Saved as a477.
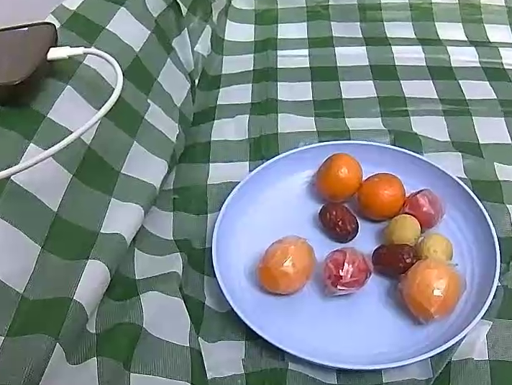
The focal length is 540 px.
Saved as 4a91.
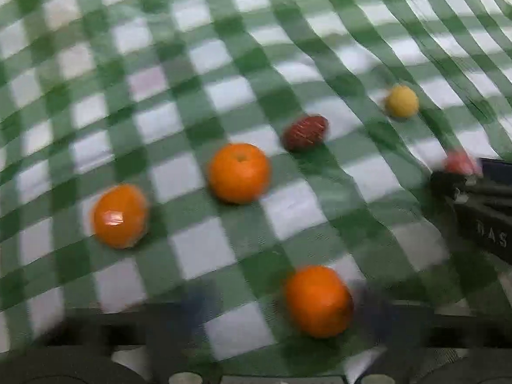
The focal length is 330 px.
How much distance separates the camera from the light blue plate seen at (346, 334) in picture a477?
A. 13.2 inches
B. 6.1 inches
A
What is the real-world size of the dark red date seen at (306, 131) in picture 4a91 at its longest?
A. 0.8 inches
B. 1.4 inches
B
